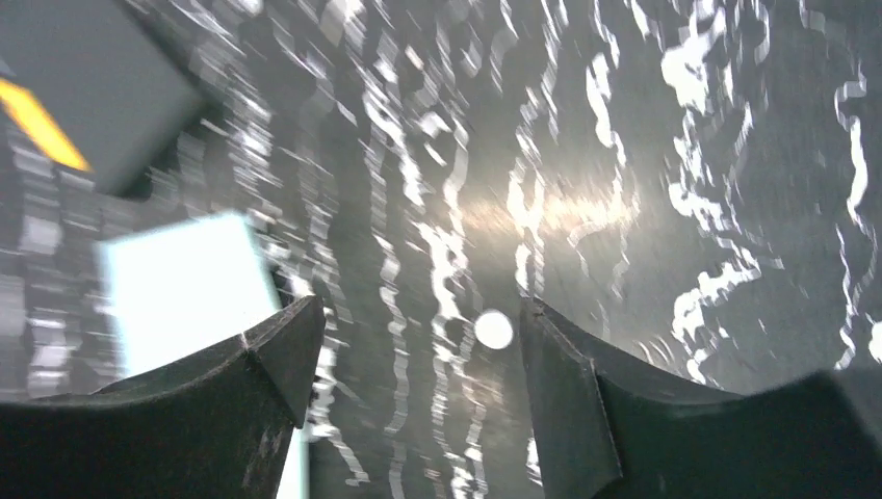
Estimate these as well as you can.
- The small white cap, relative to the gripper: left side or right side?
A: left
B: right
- B
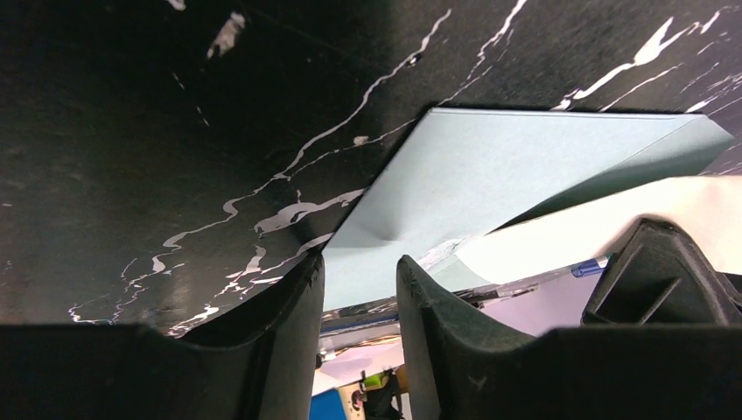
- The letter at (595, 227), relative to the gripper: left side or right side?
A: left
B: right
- B
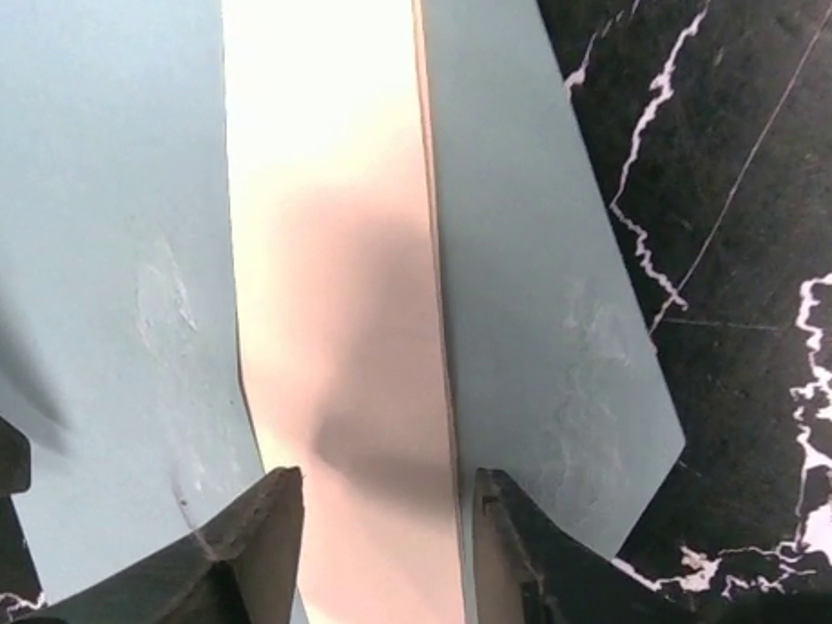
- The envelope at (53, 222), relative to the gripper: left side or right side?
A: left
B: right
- A
